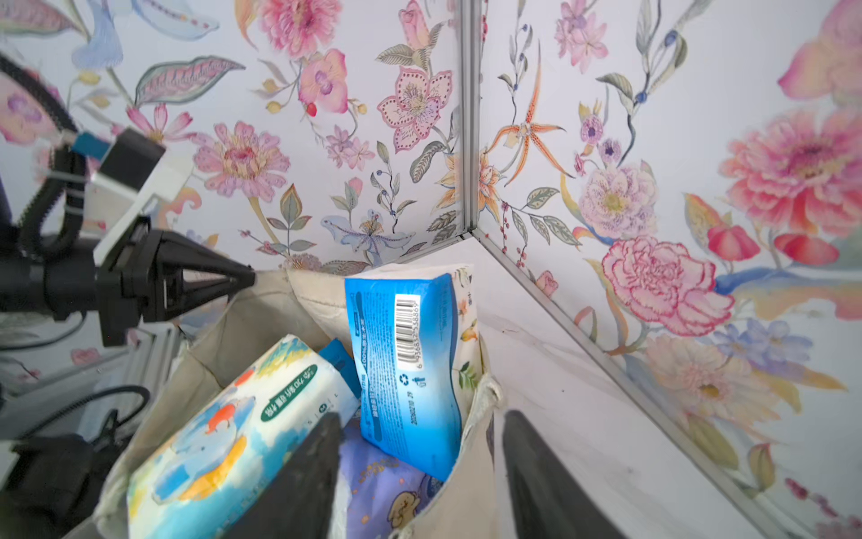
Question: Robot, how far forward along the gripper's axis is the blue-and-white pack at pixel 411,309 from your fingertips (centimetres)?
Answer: 9.6 centimetres

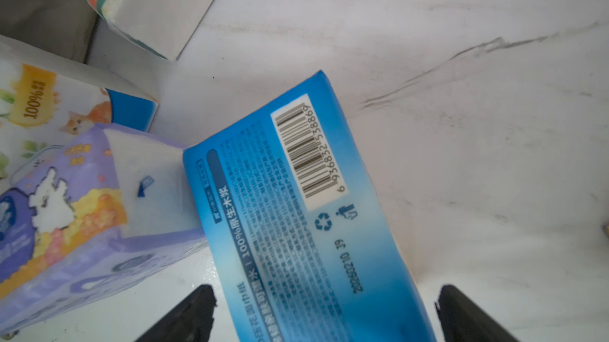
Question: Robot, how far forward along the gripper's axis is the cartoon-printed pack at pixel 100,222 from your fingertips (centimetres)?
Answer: 1.3 centimetres

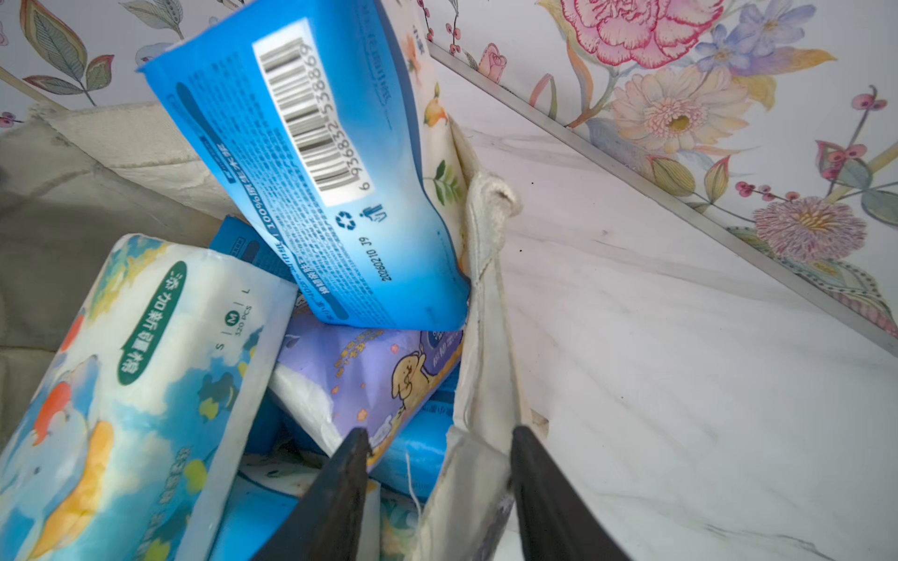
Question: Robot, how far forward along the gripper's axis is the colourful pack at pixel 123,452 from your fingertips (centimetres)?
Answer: 0.8 centimetres

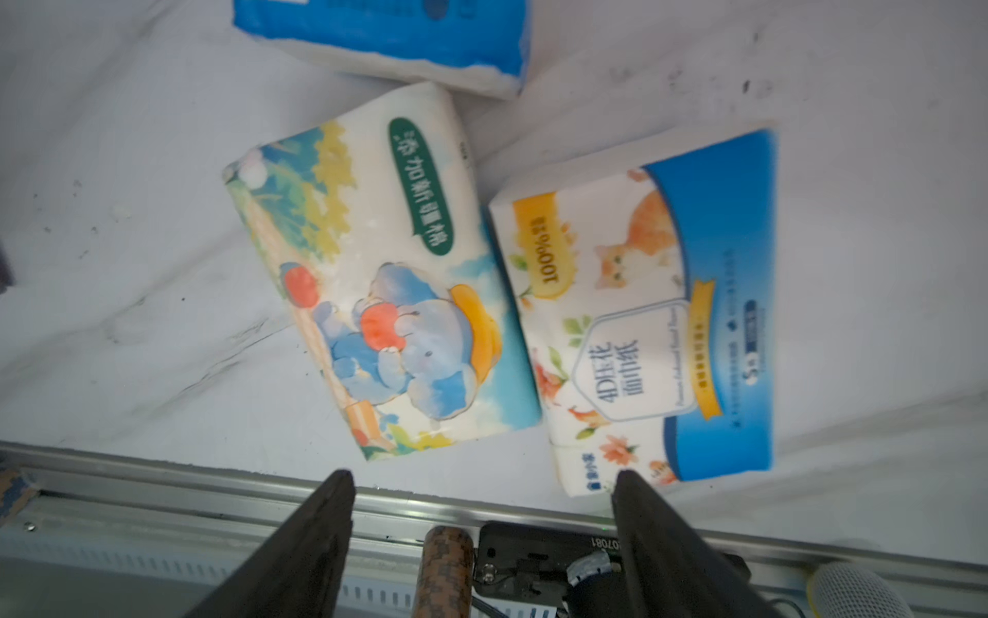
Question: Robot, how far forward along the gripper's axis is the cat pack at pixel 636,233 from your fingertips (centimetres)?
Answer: 4.9 centimetres

